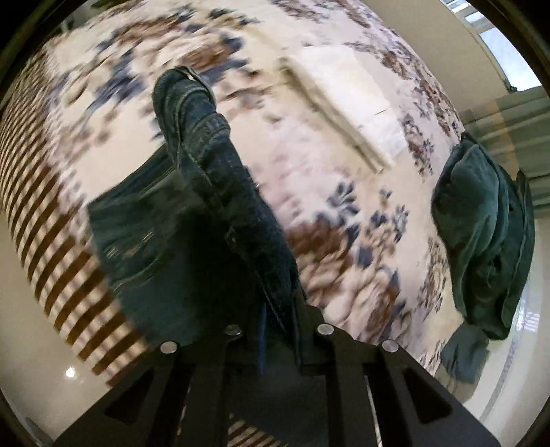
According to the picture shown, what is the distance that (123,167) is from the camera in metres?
0.20

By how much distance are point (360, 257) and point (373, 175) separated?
0.17m

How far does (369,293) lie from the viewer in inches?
14.14

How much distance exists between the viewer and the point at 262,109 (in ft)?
0.94

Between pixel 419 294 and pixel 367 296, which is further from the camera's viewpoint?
pixel 419 294

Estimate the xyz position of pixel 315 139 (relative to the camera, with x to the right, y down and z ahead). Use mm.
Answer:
(66, -152, 324)

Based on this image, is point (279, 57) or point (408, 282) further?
point (408, 282)

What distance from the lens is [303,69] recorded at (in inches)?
11.39

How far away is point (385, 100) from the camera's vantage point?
37.2 centimetres

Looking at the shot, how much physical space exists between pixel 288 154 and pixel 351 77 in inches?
9.85

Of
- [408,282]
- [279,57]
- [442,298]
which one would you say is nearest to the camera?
[279,57]

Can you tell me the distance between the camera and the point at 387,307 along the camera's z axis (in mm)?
380

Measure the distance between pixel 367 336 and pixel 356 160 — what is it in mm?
352

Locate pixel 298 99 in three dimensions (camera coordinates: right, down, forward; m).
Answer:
(0.039, -0.228, 0.315)

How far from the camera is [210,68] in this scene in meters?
0.25

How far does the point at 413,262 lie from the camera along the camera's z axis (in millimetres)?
427

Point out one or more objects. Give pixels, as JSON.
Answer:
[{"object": "jeans", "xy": [220, 193]}]

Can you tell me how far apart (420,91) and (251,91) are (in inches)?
30.69
